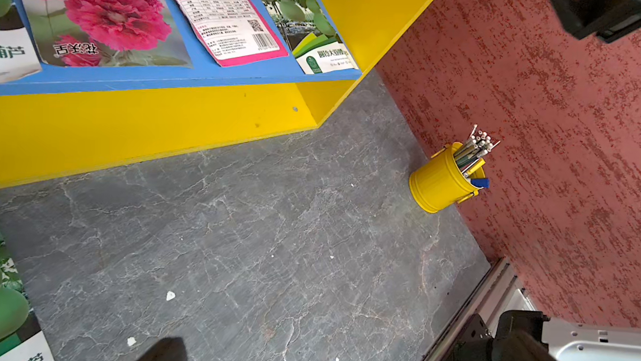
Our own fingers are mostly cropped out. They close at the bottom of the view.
In which direction and by how much should the end effector translate sideways to align with the blue board at (58, 79) in cm?
Something like 20.7 centimetres left.
From the camera's perspective on the wrist, up or down to point at the blue board at (58, 79)?
It's up.
